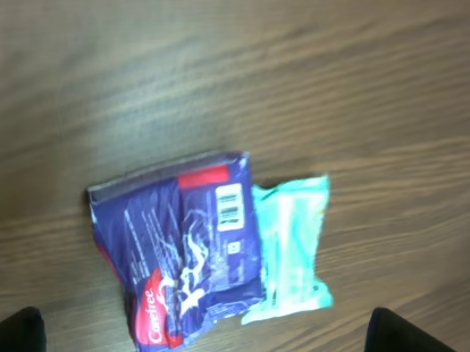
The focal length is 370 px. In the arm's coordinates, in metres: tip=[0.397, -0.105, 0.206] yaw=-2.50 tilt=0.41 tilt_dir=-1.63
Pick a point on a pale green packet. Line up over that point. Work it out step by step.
Pale green packet: at (292, 203)
Spot straight below the gripper: (133, 215)
Gap right in the image ≈ 0.131 m
Gap up in the image ≈ 0.000 m
Image right, in the arm's axes = (cos(yaw), sin(yaw)) = (cos(-2.50), sin(-2.50)) = (-0.801, -0.598)
Image up, in the arm's axes = (-sin(yaw), cos(yaw)) = (0.598, -0.801)
Move = gap right × image right + gap up × image up = 0.131 × (-0.801, -0.598) + 0.000 × (0.598, -0.801) = (-0.105, -0.078) m
New position = tip + move = (0.397, -0.105) + (-0.105, -0.078) = (0.292, -0.183) m
Length of the move = √((-0.105)² + (-0.078)²) = 0.131 m
Lined up before the move (within 0.02 m)? 0.131 ≥ 0.02, so no
